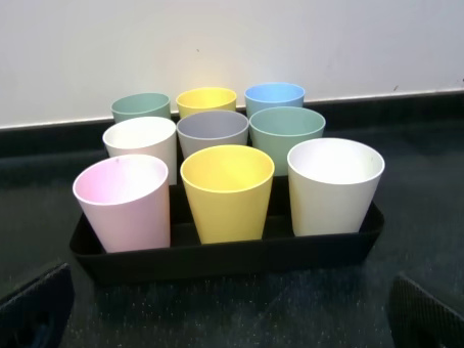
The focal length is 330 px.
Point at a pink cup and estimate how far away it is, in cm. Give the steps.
Location: (121, 185)
Edges: (118, 155), (125, 250)
Size in pixels = √((125 - 118)² + (250 - 155)²) = 95 px
Real size ≈ 8.4 cm
Distance = focal length · real size / size in pixels = 330 · 8.4 / 95 = 29.2 cm
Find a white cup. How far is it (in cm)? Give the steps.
Location: (336, 165)
Edges: (334, 138), (340, 232)
Size in pixels = √((340 - 334)² + (232 - 138)²) = 94 px
Real size ≈ 8.3 cm
Distance = focal length · real size / size in pixels = 330 · 8.3 / 94 = 29.1 cm
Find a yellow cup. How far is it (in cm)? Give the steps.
Location: (227, 172)
Edges: (225, 146), (233, 241)
Size in pixels = √((233 - 225)² + (241 - 146)²) = 95 px
Real size ≈ 8.8 cm
Distance = focal length · real size / size in pixels = 330 · 8.8 / 95 = 30.6 cm
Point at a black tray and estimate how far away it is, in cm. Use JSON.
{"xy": [282, 252], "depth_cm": 27.5}
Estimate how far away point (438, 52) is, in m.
0.450
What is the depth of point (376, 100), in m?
0.479
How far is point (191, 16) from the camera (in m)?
0.417
